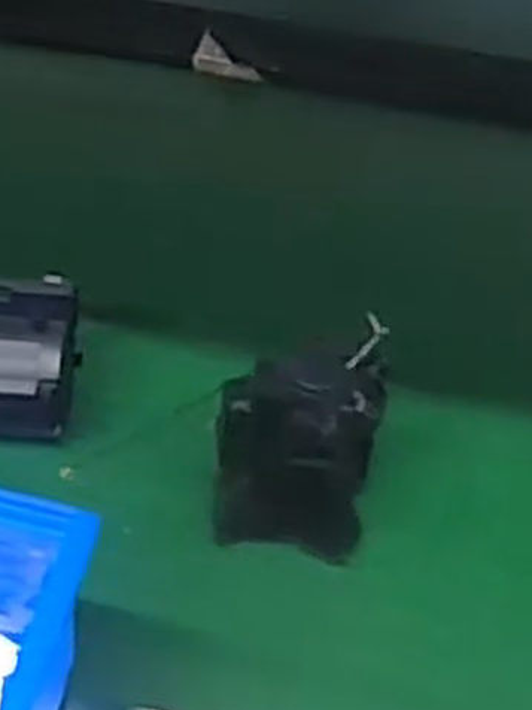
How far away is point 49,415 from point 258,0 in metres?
0.465

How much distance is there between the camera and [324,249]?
589mm

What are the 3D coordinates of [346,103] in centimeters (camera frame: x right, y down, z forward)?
(4.0, -12.5, 57.2)

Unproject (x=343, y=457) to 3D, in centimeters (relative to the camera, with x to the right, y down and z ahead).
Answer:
(2.5, 3.3, 39.9)

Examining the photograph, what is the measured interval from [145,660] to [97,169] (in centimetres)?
26.7

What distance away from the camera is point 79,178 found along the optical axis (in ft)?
1.788

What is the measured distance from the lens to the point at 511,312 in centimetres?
58.3

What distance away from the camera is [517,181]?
1.880ft

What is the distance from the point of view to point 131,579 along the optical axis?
371 millimetres

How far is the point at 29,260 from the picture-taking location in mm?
541

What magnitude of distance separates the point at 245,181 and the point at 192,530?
0.237 metres

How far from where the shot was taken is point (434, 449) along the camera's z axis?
0.403 m

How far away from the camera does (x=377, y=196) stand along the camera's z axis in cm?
58.2

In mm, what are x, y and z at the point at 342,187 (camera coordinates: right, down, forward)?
(38, -84, 582)

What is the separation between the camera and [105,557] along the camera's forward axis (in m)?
0.376
